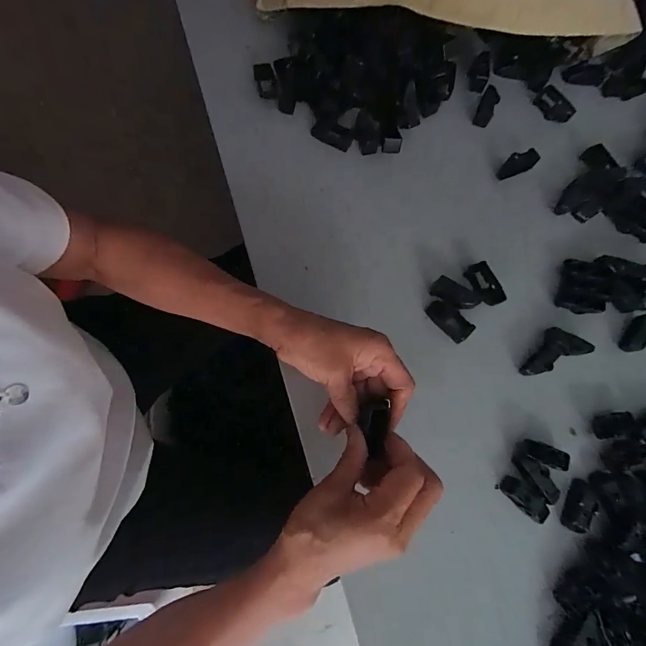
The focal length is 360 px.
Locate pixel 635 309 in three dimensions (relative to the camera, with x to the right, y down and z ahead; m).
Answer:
(0.343, -0.014, 0.391)

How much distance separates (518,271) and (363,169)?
0.217m

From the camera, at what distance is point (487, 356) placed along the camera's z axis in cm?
37.2

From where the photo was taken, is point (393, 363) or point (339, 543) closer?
point (339, 543)

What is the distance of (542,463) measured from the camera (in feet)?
1.087

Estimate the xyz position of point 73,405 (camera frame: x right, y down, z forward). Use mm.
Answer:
(-163, 54, 233)

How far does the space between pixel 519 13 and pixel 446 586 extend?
1.948 ft

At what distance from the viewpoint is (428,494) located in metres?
0.244

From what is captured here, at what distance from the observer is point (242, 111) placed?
0.449 m

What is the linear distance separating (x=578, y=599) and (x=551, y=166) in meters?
0.457

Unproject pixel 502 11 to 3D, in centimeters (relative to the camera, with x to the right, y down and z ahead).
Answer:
(20.0, -34.6, 39.6)

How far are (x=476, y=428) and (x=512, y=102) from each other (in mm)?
409

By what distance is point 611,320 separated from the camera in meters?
0.385

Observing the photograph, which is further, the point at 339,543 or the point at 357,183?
the point at 357,183

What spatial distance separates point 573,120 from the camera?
0.460 meters

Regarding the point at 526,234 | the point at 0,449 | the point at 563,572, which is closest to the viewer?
the point at 0,449

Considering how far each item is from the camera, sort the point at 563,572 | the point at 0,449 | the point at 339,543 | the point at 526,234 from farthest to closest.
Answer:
1. the point at 526,234
2. the point at 563,572
3. the point at 339,543
4. the point at 0,449

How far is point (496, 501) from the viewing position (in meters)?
0.334

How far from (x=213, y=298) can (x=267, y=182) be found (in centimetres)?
19.0

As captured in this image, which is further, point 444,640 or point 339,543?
point 444,640

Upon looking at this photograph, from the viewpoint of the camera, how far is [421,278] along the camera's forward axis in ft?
1.307

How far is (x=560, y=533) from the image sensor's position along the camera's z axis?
0.327 meters

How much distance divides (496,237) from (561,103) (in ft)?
0.673
